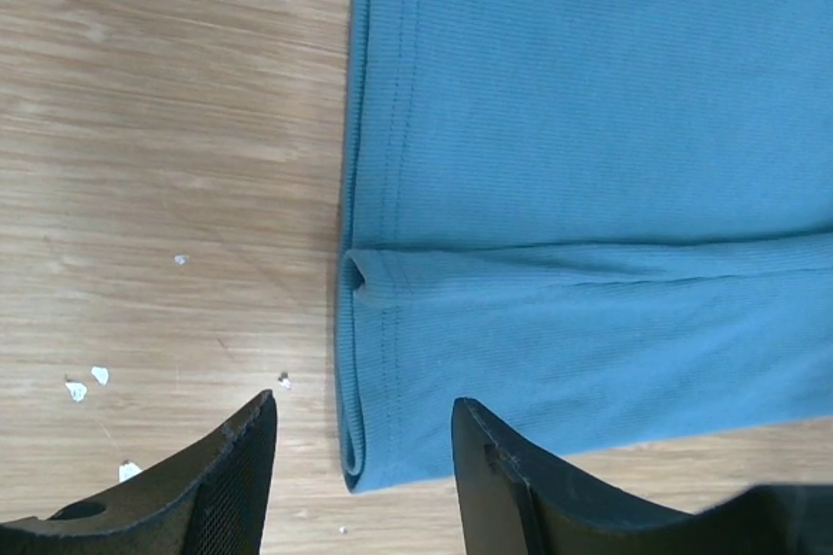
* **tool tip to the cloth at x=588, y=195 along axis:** 3.9 inches
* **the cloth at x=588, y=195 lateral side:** right
